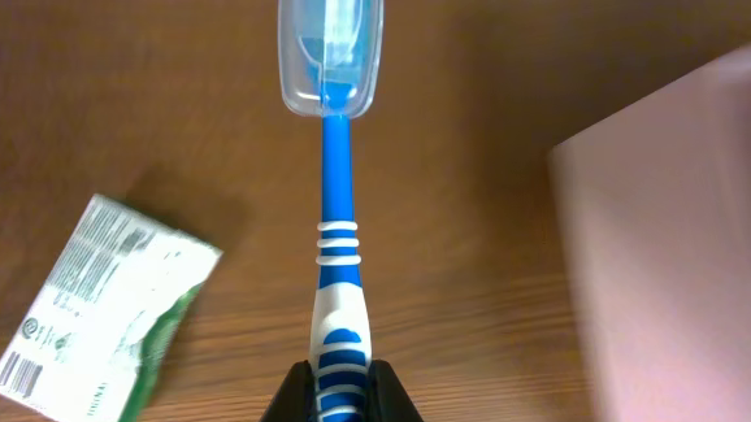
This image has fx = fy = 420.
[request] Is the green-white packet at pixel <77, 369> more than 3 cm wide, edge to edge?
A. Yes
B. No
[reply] A
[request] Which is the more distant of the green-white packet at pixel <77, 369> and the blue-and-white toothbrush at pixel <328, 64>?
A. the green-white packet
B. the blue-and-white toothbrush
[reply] A
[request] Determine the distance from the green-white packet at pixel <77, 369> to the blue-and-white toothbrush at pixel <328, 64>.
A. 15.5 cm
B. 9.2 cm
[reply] A
